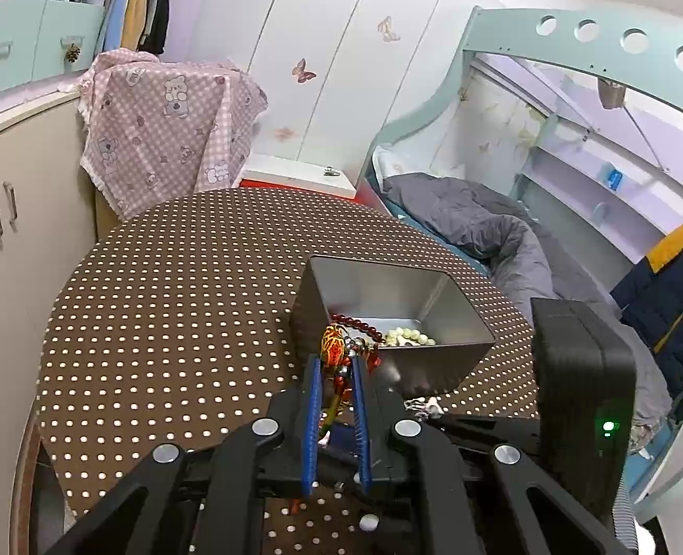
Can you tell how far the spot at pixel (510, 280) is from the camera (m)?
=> Roughly 0.946 m
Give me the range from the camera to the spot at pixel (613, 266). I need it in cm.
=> Roughly 128.3 cm
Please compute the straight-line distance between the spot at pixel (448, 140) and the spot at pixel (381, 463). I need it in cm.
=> Roughly 199.6 cm
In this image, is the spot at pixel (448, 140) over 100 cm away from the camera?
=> Yes
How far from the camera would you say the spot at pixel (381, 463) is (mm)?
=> Roughly 67 mm
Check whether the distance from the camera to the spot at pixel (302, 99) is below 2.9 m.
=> Yes
